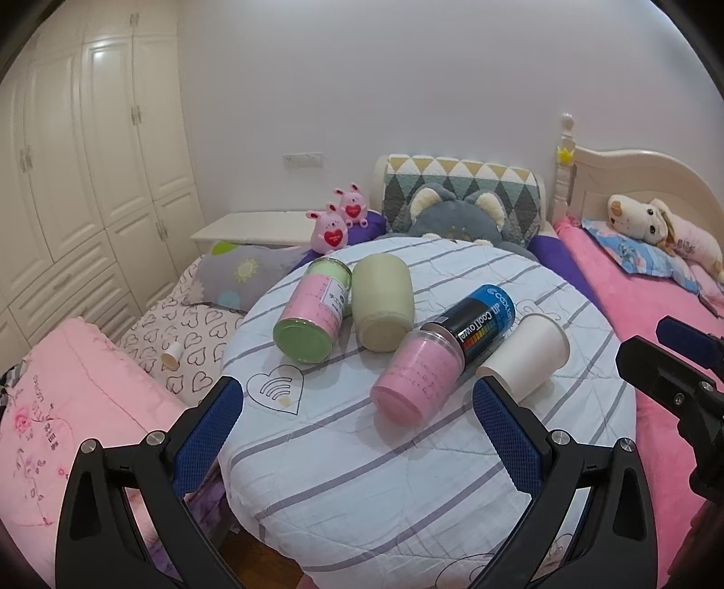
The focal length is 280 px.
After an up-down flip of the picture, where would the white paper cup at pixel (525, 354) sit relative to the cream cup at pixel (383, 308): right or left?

right

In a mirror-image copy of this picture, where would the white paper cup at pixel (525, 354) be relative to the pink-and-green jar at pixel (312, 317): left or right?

left

